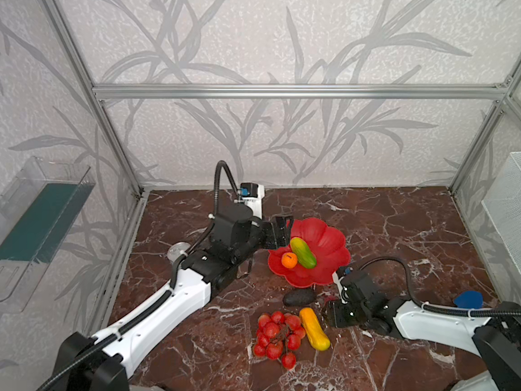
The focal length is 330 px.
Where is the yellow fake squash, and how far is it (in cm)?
(319, 339), 84.5 cm
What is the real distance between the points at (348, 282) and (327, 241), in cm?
35.1
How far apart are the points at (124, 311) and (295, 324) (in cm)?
48.8
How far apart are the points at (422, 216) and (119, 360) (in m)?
1.038
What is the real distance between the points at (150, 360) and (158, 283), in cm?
22.3
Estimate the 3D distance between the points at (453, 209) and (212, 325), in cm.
90.7
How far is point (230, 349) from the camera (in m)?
0.871
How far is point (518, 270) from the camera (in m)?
0.796
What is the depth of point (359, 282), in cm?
71.5
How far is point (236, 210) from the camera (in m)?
0.617
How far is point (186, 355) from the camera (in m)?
0.860
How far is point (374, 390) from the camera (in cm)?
80.8
